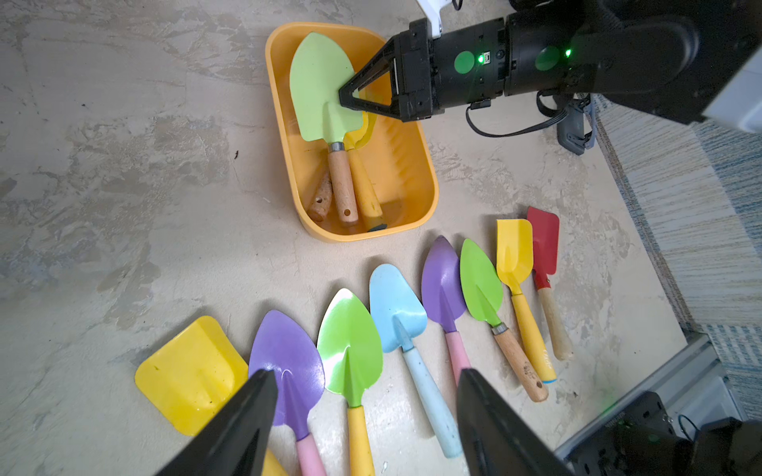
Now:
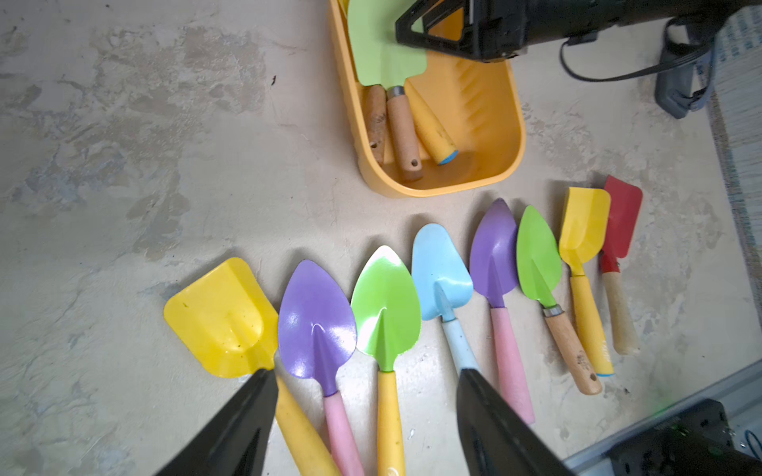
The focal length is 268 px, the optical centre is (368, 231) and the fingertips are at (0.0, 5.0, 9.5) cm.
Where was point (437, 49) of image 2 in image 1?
[373, 111]
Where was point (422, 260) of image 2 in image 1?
[379, 298]
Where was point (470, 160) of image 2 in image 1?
[401, 207]
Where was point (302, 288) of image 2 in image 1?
[270, 336]
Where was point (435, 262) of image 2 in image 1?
[391, 298]
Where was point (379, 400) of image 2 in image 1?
[350, 437]
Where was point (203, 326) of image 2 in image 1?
[174, 387]
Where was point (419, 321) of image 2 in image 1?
[381, 354]
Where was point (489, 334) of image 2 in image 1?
[447, 358]
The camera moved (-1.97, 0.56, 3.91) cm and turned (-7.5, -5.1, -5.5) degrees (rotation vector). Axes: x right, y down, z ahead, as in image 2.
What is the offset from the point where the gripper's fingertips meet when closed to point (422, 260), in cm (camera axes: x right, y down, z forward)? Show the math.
Match in image 1: (379, 298)
Lens distortion: small
With the camera's turn undone = (379, 298) rotated by (7.5, 5.1, 5.5) degrees = (398, 264)
Parallax in x = 398 − 422 = -24 px
Pixels from centre = 398 − 368 = 30 px
Depth = (focal length × move right − pixels from centre × move ahead) / parallax = (268 × (-1.97) − 30 × 3.91) / (-24) = (-527.96 − 117.3) / (-24) = -645.26 / (-24) = 26.9 cm
Right of the camera = (x − centre x) × depth / focal length = (422 − 368) × 26.9 / 268 = 5.4 cm
Down from the camera = (y − centre y) × depth / focal length = (260 − 231) × 26.9 / 268 = 2.9 cm
From the fingertips = (right, down, depth) − fingertips = (5.4, 2.9, 26.9) − (0.0, 5.0, 9.5) = (5.4, -2.1, 17.4) cm
Would closing now pinch that exact spot? no
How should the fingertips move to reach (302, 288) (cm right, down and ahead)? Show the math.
Match in image 1: (270, 336)
Lens distortion: small
With the camera's turn undone = (270, 336) rotated by (7.5, 5.1, 5.5) degrees = (292, 287)
Parallax in x = 292 − 302 = -10 px
Pixels from centre = 292 − 368 = -76 px
Depth = (focal length × move right − pixels from centre × move ahead) / parallax = (268 × (-1.97) − (-76) × 3.91) / (-10) = (-527.96 − (-297.16)) / (-10) = -230.8 / (-10) = 23.1 cm
Right of the camera ≈ -5.7 cm
Down from the camera ≈ 4.6 cm
From the fingertips = (right, down, depth) − fingertips = (-5.7, 4.6, 23.1) − (0.0, 5.0, 9.5) = (-5.7, -0.4, 13.6) cm
Would closing now pinch that exact spot? no
